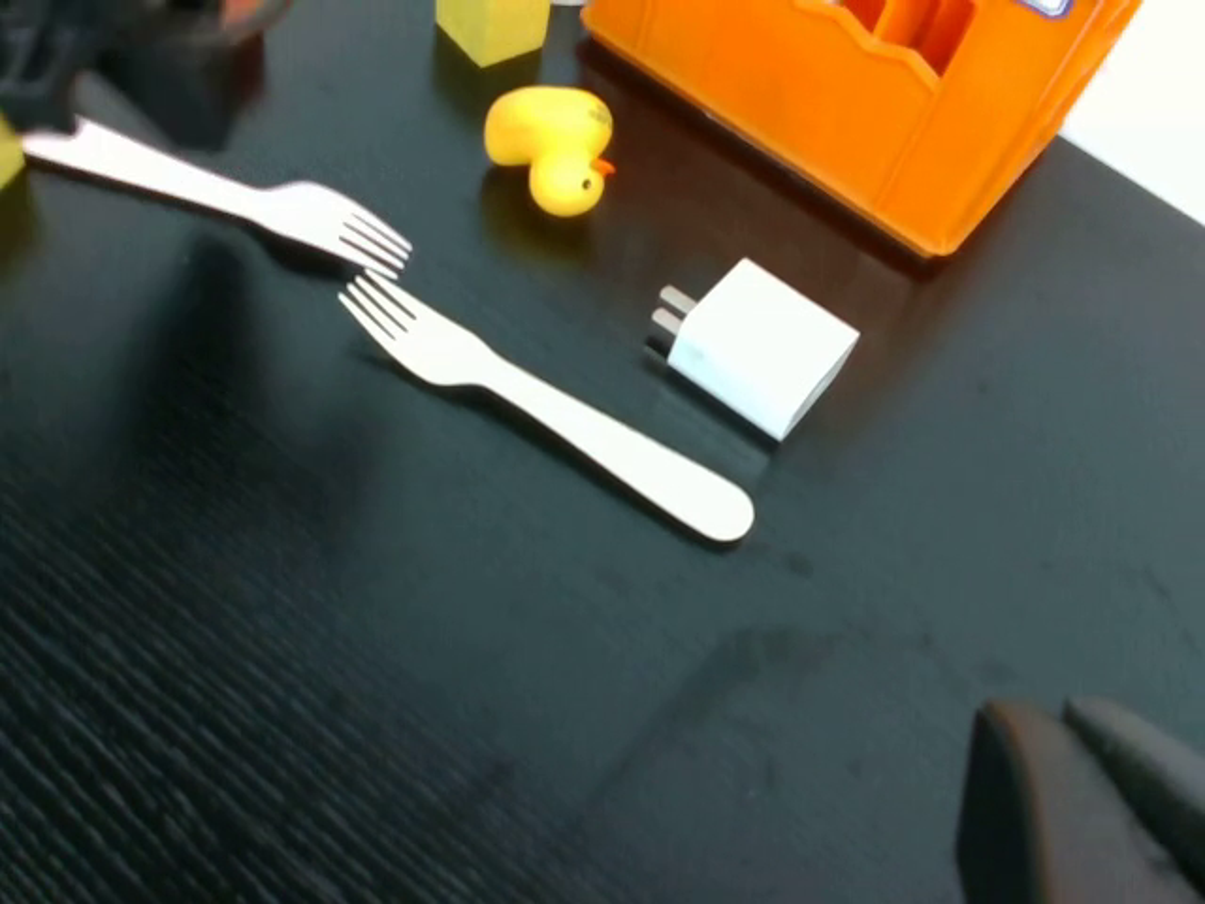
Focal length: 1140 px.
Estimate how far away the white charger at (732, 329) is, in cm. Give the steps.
Real span ~ 7.0 cm
Endpoints: (668, 286), (823, 390)
Apparent span = sqrt((823 - 668)**2 + (390 - 286)**2) = 187 px
Depth = focal length * real span / apparent span = 1140 * 7.0 / 187 = 42.7 cm
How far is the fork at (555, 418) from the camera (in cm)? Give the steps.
Real span ~ 16.7 cm
Endpoints: (343, 294), (746, 530)
Apparent span = sqrt((746 - 343)**2 + (530 - 294)**2) = 467 px
Depth = focal length * real span / apparent span = 1140 * 16.7 / 467 = 40.8 cm
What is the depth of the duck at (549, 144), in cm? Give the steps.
Real span ~ 4.7 cm
Endpoints: (549, 87), (549, 213)
Apparent span = 213 - 87 = 126 px
Depth = focal length * real span / apparent span = 1140 * 4.7 / 126 = 42.5 cm
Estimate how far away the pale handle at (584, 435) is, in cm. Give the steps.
Real span ~ 10.7 cm
Endpoints: (484, 379), (750, 527)
Apparent span = sqrt((750 - 484)**2 + (527 - 379)**2) = 304 px
Depth = focal length * real span / apparent span = 1140 * 10.7 / 304 = 40.1 cm
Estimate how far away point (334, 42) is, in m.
0.481
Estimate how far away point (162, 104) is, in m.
0.363
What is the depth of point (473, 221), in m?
0.446
